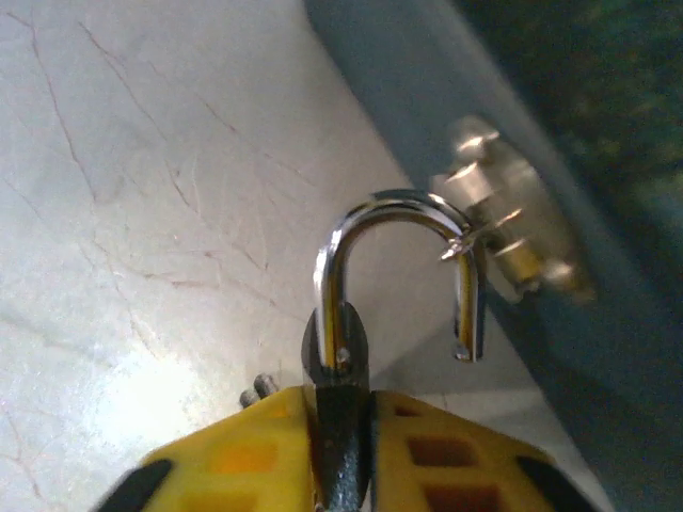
The distance separating the padlock seen at (339, 352) and point (441, 395) is roughly thirty-nine millimetres.
Of the two, point (441, 395) and the padlock seen at (339, 352), the one nearest the camera is the padlock seen at (339, 352).
The photo places point (286, 432) at a depth of seventy-two millimetres.
The distance between the camera and point (157, 239) comes out to one hundred seventeen millimetres.
